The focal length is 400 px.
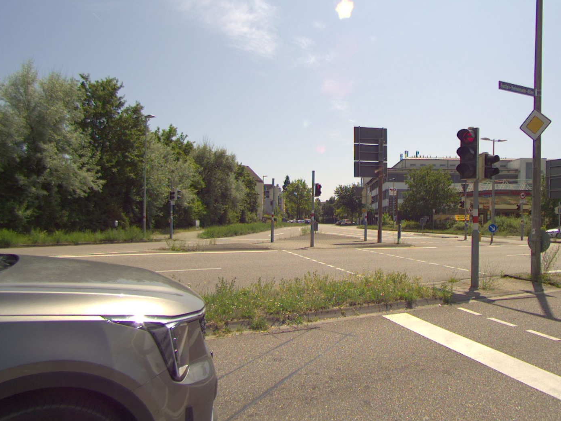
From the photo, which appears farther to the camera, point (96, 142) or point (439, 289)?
point (96, 142)

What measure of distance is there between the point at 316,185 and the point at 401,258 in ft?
22.6

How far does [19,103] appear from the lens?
21857 millimetres

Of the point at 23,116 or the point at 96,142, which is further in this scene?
the point at 96,142

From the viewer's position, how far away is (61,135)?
23247mm

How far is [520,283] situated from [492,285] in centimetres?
74

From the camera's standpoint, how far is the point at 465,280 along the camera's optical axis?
9.24m

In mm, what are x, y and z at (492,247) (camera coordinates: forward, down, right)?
(19262, 1774, 10642)

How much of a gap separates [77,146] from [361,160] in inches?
665

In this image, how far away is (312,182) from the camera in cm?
1907

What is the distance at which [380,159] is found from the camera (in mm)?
24043

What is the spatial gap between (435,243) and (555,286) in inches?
518

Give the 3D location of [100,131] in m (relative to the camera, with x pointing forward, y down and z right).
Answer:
(26.36, -4.90, -11.57)

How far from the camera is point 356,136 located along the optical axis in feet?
78.0

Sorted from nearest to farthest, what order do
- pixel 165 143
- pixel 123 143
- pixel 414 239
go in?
pixel 414 239 < pixel 123 143 < pixel 165 143

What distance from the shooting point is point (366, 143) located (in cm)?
2394

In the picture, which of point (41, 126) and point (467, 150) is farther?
point (41, 126)

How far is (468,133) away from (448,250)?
9265mm

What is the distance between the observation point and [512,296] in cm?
743

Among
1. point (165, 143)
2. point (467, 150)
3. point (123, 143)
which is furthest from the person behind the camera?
point (165, 143)

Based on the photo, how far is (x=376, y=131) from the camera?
2409 centimetres

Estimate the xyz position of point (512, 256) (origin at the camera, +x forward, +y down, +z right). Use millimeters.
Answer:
(14763, 1720, 8929)

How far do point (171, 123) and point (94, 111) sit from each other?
37.3 ft
